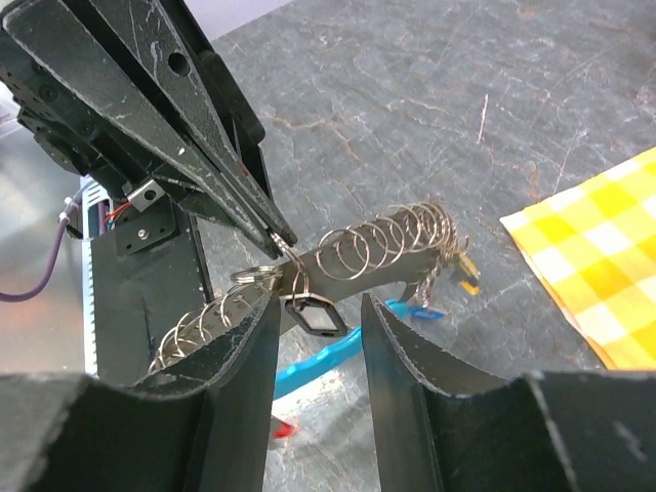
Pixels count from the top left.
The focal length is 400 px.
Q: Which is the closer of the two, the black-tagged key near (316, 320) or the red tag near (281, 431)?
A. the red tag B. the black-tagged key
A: B. the black-tagged key
